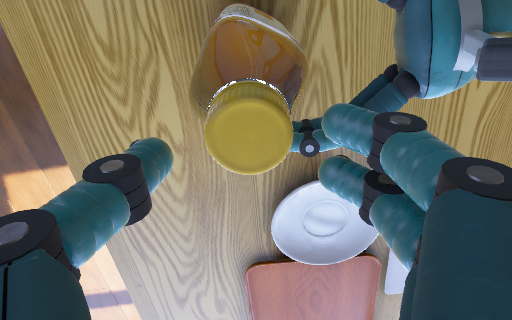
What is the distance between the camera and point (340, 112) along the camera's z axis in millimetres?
114

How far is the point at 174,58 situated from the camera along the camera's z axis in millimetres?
350

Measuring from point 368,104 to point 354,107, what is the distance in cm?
12.7

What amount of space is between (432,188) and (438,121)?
0.373m

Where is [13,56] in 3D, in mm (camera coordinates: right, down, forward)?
(-812, -347, 1056)

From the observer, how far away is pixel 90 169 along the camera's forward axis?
0.336 feet

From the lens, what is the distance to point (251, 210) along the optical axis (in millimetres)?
459

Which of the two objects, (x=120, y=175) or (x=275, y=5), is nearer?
(x=120, y=175)

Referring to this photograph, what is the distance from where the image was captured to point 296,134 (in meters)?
0.246

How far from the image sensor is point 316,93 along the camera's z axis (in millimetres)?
374

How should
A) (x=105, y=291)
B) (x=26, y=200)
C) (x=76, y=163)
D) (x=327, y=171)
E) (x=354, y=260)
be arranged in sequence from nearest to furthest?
1. (x=327, y=171)
2. (x=76, y=163)
3. (x=354, y=260)
4. (x=26, y=200)
5. (x=105, y=291)

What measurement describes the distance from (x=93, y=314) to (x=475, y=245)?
2097mm

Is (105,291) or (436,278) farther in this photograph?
(105,291)

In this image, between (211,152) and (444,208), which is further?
(211,152)

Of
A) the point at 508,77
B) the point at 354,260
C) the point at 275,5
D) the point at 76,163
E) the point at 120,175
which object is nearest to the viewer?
the point at 120,175

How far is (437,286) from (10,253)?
3.39 inches

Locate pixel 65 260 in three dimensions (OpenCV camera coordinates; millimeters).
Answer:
(-49, 26, 81)

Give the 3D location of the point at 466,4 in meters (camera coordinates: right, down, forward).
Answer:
(0.121, -0.090, 0.182)

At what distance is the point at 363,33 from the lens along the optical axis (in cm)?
34.2

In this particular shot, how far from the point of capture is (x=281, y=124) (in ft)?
0.448

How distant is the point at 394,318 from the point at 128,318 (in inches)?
64.09

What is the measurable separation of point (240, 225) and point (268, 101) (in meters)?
0.363

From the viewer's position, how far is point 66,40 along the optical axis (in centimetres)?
33.7
